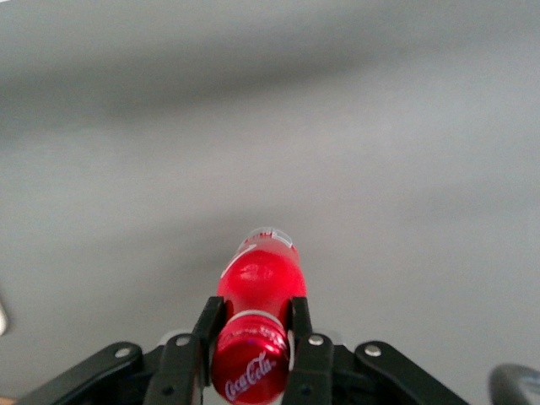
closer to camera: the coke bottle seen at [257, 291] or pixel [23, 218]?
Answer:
coke bottle seen at [257, 291]
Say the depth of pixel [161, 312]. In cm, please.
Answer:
56.7
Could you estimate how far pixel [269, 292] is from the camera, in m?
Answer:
0.144
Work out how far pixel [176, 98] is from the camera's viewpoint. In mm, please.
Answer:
501
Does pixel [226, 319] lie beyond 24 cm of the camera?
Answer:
no
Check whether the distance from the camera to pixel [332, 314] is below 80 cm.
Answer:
yes
